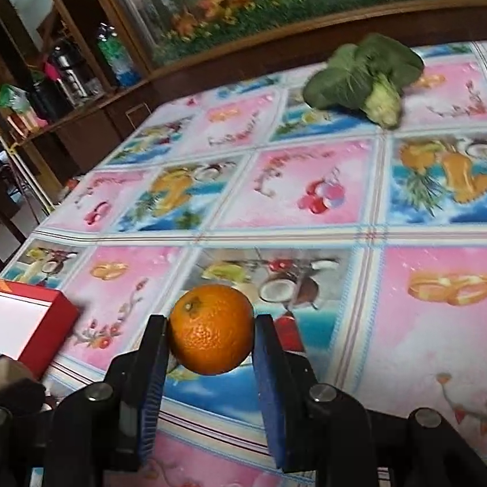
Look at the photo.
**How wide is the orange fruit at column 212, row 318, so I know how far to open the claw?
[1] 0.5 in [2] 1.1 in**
2

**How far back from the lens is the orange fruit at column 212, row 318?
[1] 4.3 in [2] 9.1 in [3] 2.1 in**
1

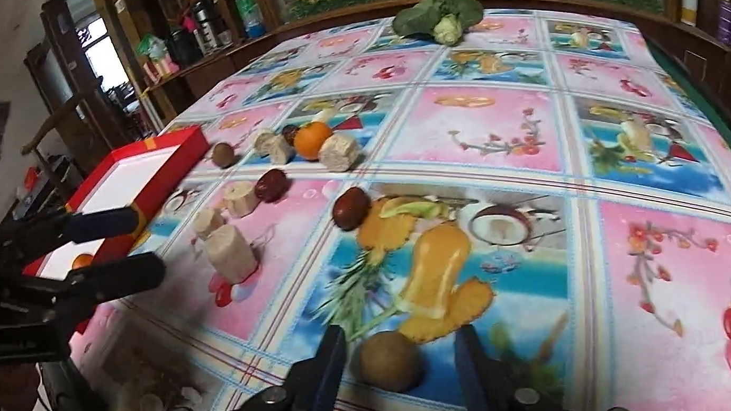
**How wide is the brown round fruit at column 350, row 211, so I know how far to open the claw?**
1.0 in.

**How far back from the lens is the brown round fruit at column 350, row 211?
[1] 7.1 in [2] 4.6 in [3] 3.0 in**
1

